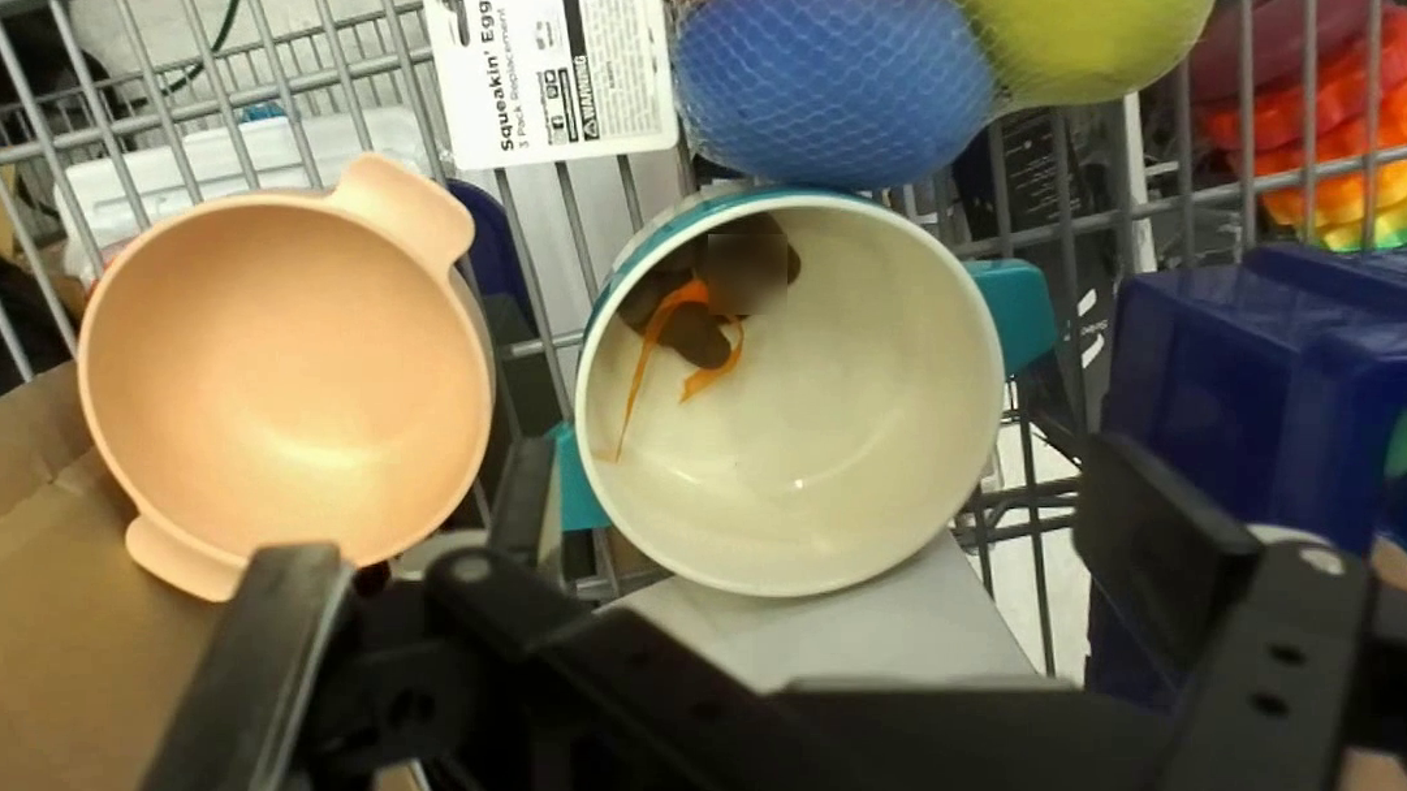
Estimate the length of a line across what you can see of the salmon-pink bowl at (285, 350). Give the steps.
Physical size ≈ 12.1 cm
Edge pixels: (94, 439), (484, 326)
Apparent size = √((484 − 94)² + (439 − 326)²) = 406 px
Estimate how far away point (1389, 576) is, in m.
0.307
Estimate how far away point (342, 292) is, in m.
0.317
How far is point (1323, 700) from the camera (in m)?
0.086
